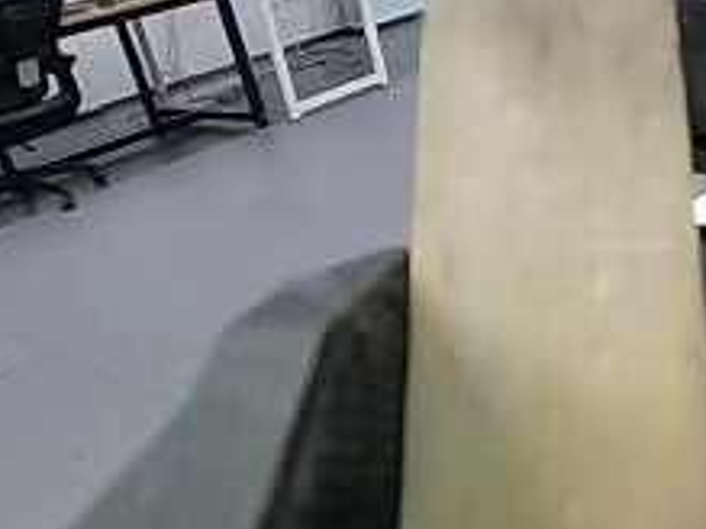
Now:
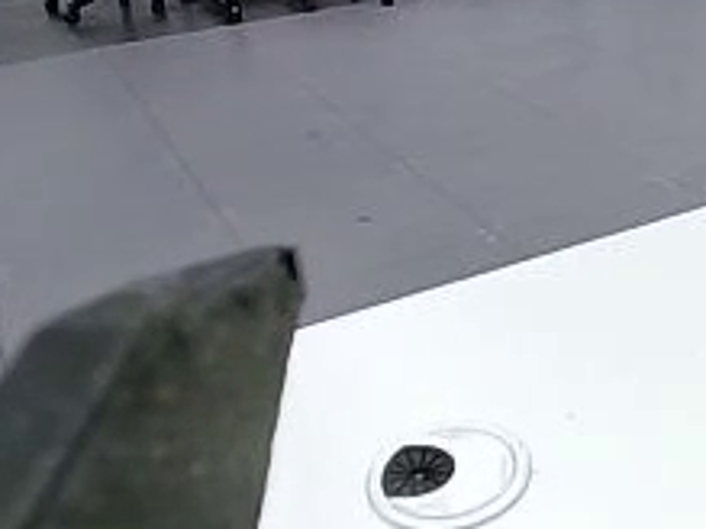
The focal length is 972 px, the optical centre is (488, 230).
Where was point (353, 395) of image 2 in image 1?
out of view
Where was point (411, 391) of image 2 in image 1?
out of view
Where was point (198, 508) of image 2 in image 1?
on the gripper
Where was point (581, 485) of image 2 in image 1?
out of view
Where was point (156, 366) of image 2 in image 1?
on the gripper
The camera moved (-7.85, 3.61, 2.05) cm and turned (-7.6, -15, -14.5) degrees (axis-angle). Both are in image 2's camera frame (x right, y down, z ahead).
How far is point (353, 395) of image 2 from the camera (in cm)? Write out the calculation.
In image 1: out of view, so can't triangulate
Depth by eye ≈ 42.3 cm
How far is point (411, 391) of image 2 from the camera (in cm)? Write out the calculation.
In image 1: out of view, so can't triangulate
Depth by eye ≈ 42.4 cm
